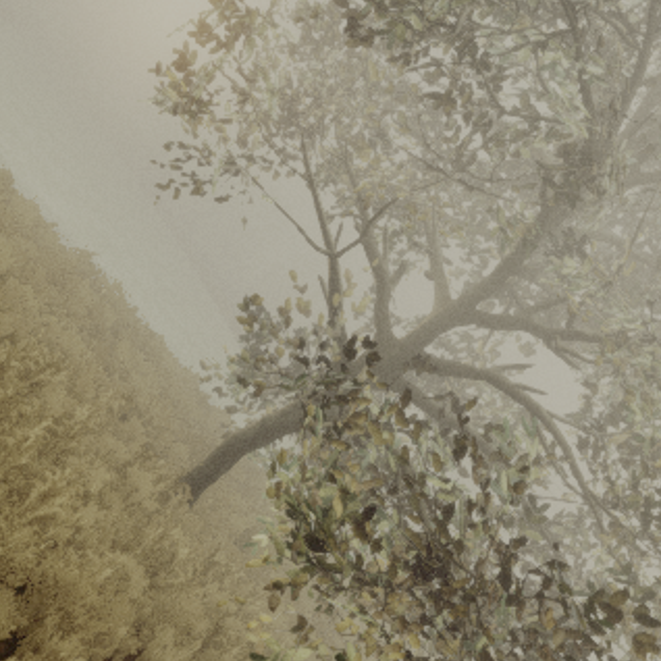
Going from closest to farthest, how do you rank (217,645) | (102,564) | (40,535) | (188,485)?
1. (40,535)
2. (102,564)
3. (217,645)
4. (188,485)

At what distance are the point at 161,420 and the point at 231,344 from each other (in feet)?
108

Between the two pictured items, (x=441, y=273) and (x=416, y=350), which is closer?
(x=416, y=350)

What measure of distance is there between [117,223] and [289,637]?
26673 millimetres

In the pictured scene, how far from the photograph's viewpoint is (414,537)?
6.03m

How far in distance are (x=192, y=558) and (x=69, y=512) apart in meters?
2.41

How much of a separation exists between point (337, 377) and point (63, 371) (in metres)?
3.66

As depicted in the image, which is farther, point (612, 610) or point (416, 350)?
point (416, 350)

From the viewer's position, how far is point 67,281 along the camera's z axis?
11834 millimetres

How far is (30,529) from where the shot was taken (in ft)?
17.4

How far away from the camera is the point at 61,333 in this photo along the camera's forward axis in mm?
9699

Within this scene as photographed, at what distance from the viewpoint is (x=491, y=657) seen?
5.27 m

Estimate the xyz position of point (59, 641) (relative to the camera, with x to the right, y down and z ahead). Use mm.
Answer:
(-2154, 2426, 5226)

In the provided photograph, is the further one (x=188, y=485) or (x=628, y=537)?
(x=188, y=485)

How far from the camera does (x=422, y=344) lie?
32.9 feet

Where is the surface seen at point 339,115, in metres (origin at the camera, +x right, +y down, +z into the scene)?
(0.12, -3.64, 10.99)

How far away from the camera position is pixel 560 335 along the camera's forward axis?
9.36m

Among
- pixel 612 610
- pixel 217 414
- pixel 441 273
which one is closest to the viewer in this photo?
pixel 612 610
